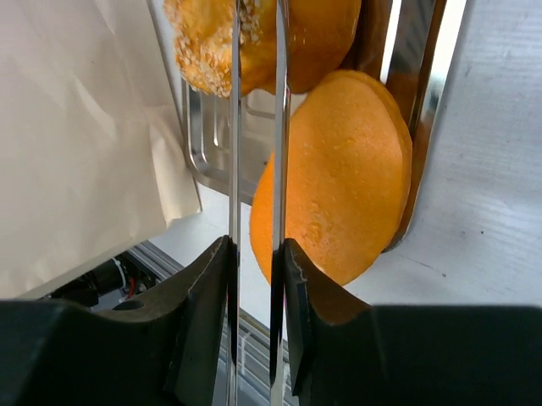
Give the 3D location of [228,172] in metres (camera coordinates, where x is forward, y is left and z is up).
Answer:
(0.347, 0.045, 0.038)

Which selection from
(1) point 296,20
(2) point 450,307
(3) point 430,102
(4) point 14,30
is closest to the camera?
(2) point 450,307

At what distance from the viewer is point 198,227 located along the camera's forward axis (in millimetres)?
422

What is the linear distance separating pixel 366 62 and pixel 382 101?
0.059 meters

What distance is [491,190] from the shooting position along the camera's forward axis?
0.197 meters

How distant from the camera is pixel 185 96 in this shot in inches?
13.95

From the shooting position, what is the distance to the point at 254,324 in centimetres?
39.9

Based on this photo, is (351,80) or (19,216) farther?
(19,216)

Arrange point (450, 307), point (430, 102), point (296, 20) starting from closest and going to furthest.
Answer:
point (450, 307), point (296, 20), point (430, 102)

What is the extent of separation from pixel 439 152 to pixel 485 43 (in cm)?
6.4

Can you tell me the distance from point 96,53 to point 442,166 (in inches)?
12.19

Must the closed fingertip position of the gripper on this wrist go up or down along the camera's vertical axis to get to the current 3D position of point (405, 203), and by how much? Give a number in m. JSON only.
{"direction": "up", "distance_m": 0.019}

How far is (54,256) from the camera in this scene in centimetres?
29.4

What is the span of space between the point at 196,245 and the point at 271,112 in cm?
22.0

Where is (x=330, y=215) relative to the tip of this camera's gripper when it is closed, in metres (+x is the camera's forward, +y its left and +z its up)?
(0.058, -0.043, 0.012)

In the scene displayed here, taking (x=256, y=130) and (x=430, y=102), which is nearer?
(x=430, y=102)

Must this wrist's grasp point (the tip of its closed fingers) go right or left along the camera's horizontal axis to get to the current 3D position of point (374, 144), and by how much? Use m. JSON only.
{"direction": "right", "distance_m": 0.065}

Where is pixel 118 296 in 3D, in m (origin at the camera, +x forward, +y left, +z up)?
(0.611, 0.282, -0.164)

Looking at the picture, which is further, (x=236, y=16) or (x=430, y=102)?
(x=430, y=102)

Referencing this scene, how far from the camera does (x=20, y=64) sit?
0.261 m

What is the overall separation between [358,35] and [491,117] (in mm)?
100

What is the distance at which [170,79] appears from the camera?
0.373 m

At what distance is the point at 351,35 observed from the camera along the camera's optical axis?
0.213 m

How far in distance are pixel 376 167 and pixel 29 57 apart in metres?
0.285

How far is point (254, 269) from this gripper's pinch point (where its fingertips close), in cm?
22.5

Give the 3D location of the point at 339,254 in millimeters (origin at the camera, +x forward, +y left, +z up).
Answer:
(210, -43, -29)

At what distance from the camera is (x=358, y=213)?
0.657 ft
